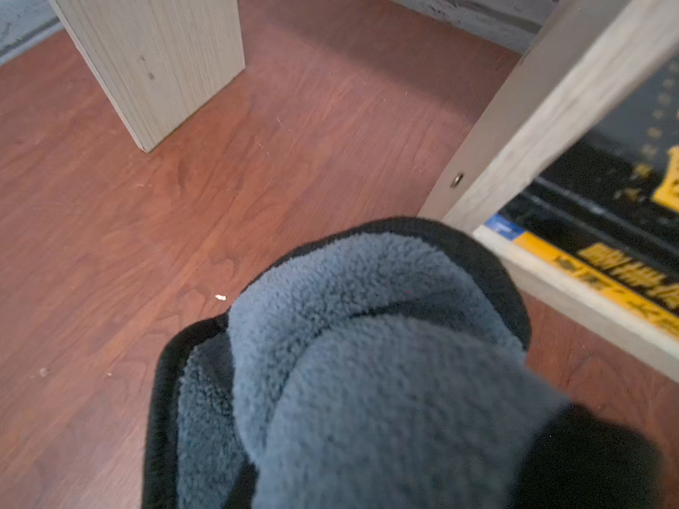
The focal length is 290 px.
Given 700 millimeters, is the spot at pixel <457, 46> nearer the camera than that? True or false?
true

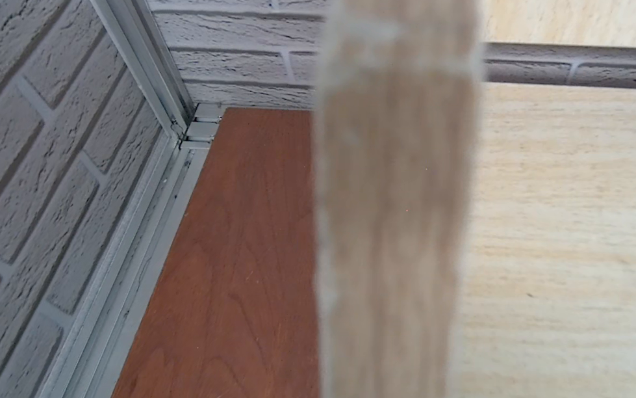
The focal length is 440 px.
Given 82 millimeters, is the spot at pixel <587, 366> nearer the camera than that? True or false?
false

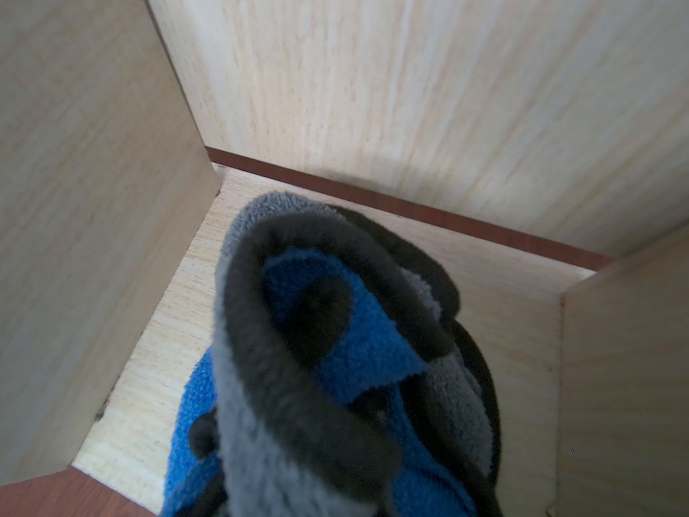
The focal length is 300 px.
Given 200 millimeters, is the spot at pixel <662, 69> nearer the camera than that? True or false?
true

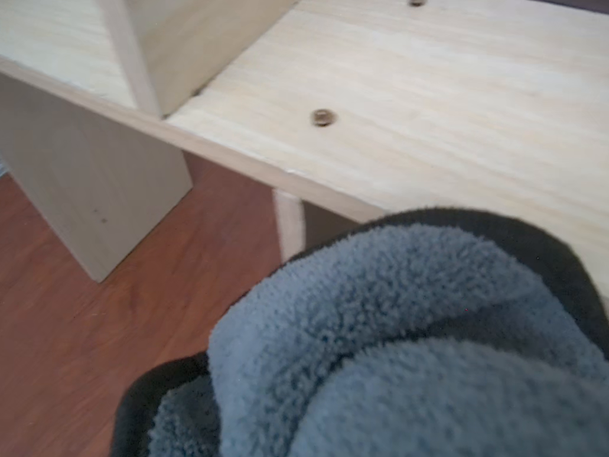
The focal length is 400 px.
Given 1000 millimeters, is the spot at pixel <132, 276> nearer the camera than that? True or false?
true

